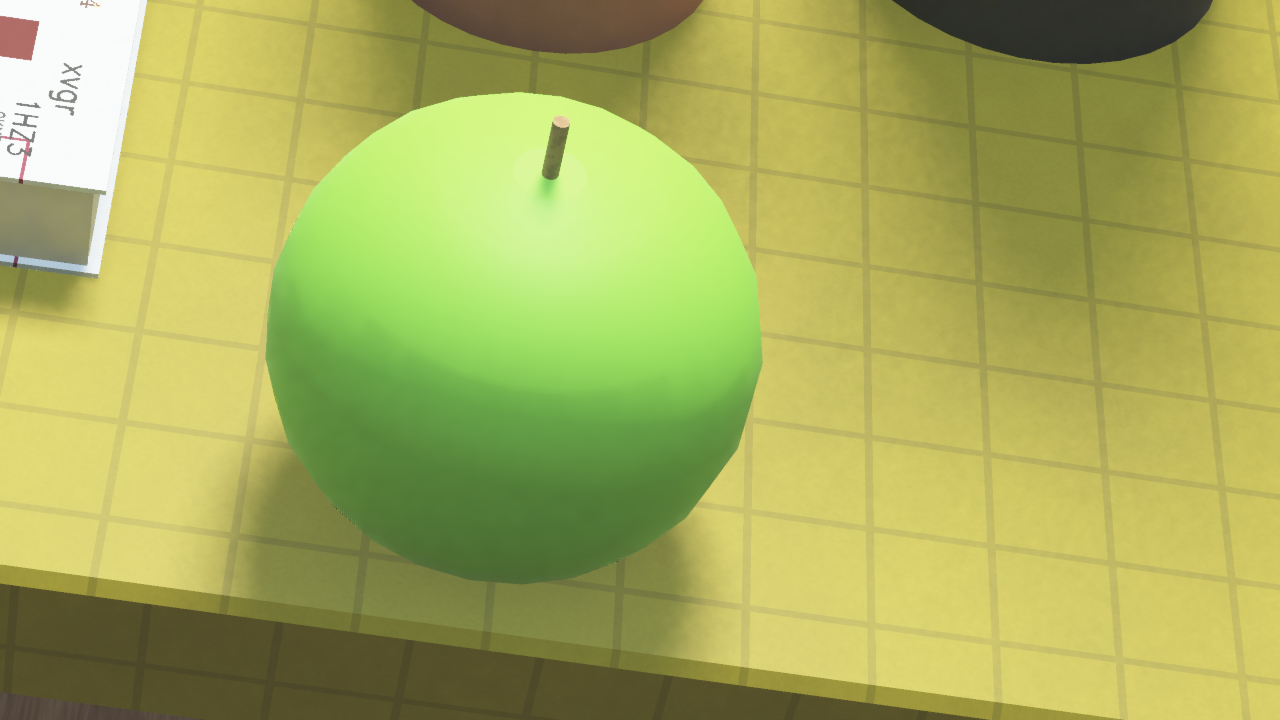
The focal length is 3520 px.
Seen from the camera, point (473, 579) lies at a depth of fifty-two centimetres.
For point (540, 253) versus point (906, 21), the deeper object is point (906, 21).
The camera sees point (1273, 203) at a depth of sixty-two centimetres.
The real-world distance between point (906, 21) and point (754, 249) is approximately seven centimetres.
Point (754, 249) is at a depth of fifty-nine centimetres.
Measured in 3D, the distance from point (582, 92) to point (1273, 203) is twelve centimetres.
